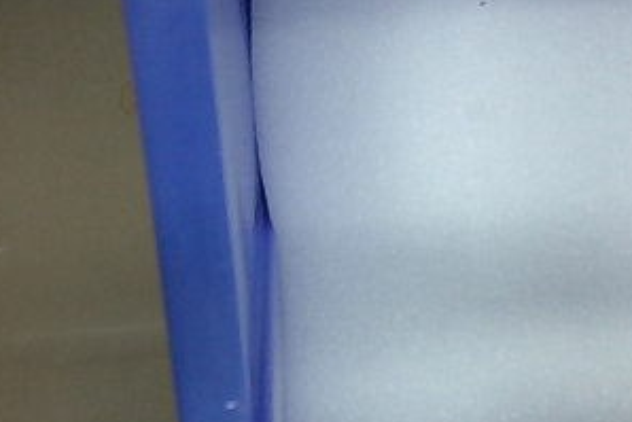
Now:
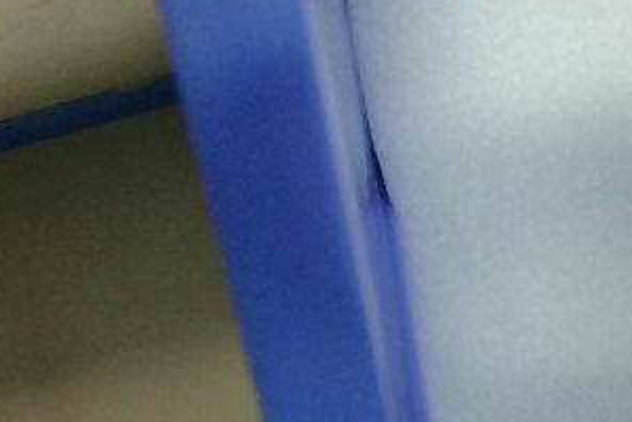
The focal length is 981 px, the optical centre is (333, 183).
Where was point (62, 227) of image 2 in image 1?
out of view
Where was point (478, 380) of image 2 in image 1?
out of view
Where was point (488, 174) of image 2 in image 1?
out of view
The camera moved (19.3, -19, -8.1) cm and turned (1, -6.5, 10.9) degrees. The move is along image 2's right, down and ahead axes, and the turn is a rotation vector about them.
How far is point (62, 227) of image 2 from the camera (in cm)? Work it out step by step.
In image 1: out of view, so can't triangulate
Depth ≈ 32.1 cm
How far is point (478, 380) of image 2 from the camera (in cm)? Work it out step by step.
In image 1: out of view, so can't triangulate
Depth ≈ 25.5 cm
